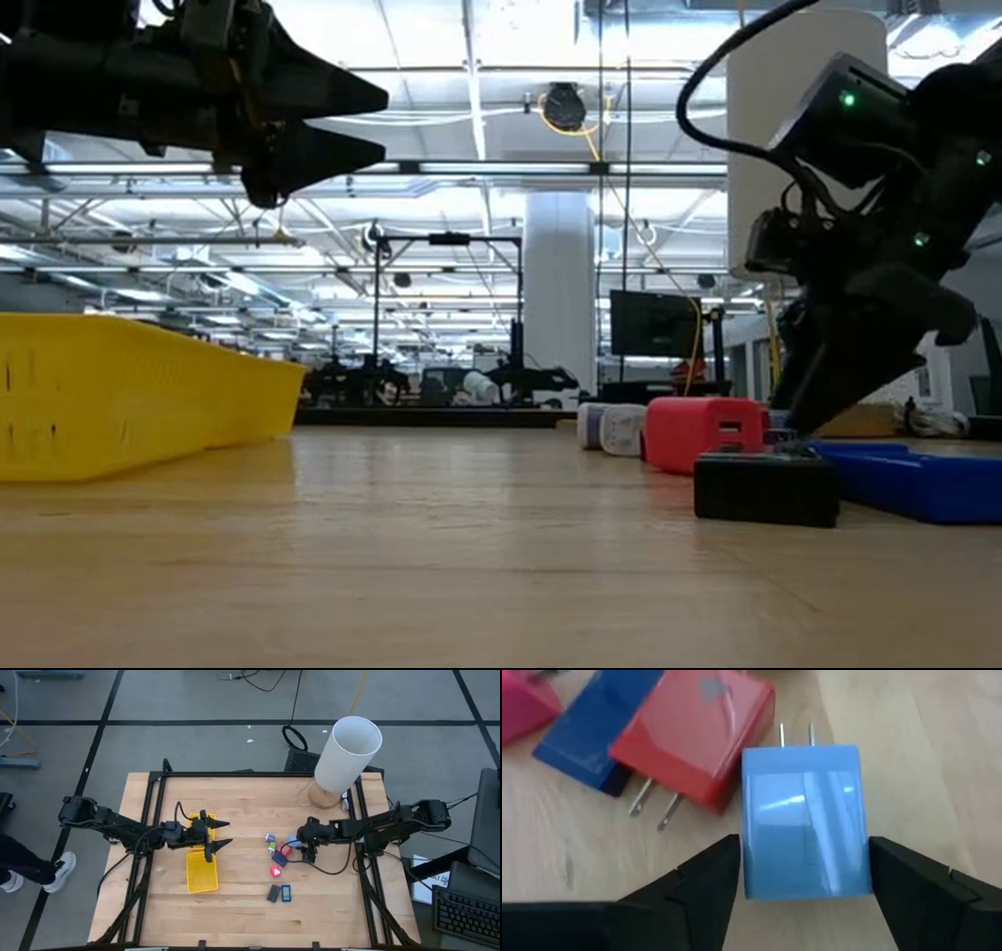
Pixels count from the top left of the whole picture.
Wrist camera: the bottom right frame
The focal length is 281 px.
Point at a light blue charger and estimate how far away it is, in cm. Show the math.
Location: (803, 822)
Edge pixels: (801, 746), (809, 898)
Span in the image = √((809 - 801)² + (898 - 746)²) = 152 px
Physical span ≈ 5.3 cm
Depth = focal length × physical span / span in the image = 281 × 5.3 / 152 = 9.8 cm
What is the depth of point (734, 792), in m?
0.123
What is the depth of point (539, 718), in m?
0.126
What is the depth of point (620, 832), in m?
0.121
